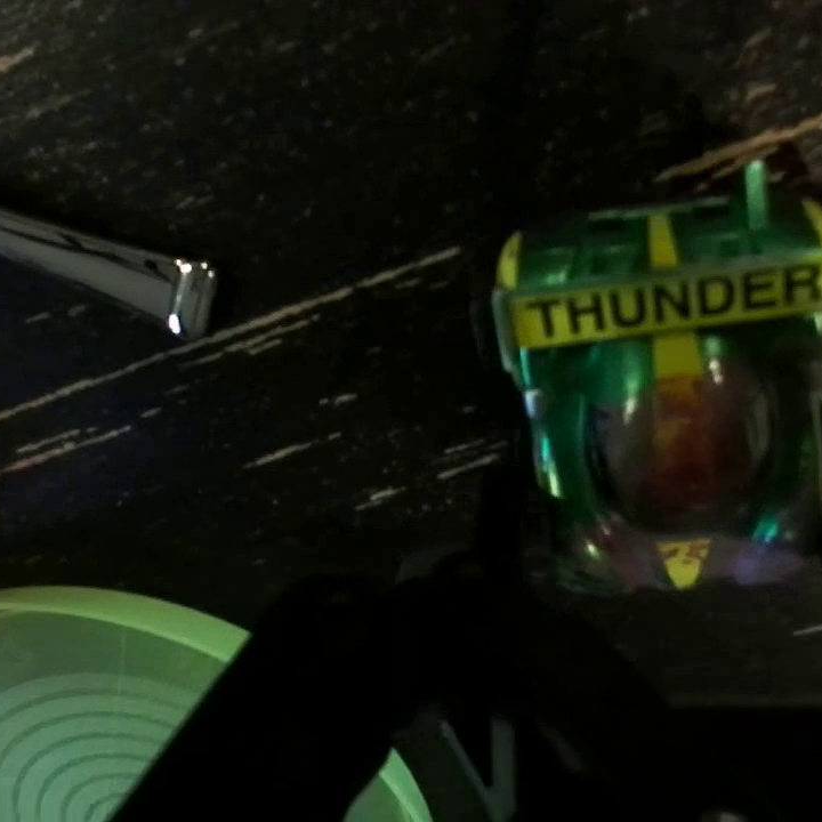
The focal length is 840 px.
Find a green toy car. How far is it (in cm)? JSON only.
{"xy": [674, 306], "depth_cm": 13.0}
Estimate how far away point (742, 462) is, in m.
0.136
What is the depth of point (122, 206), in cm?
16.8
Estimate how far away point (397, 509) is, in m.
0.191
